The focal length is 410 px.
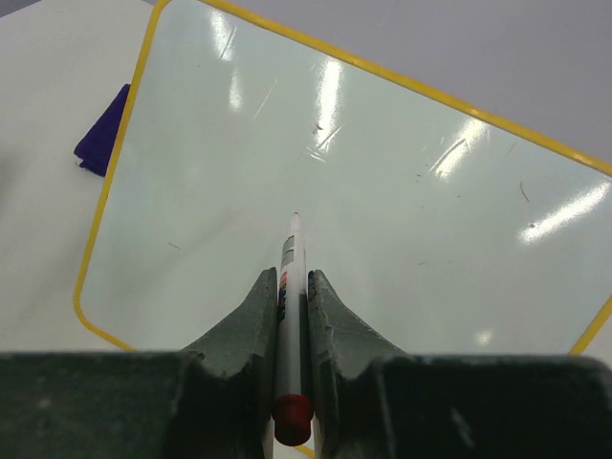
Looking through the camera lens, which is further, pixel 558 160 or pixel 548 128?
pixel 548 128

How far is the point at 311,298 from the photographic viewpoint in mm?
119

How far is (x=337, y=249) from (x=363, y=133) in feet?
0.256

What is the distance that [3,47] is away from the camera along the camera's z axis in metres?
0.580

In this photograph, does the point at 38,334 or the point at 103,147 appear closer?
the point at 38,334

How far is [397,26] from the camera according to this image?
1.891 feet

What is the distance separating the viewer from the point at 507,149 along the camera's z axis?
0.808 feet

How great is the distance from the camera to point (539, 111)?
575mm

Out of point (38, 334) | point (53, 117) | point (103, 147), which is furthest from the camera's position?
point (53, 117)

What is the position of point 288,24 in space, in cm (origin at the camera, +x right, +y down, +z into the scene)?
(-2.8, -31.8, 64.0)

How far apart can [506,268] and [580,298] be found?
4.7 cm

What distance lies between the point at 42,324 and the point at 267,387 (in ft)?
1.215

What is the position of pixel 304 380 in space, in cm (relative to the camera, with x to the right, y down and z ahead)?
(0.0, 3.5, 9.6)

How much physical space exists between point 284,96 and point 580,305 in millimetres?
226

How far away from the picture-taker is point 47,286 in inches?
15.29

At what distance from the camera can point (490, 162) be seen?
0.249 metres

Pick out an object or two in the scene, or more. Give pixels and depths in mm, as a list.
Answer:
- marker (289, 256): 168 mm

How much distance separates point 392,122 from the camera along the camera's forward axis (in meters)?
0.257
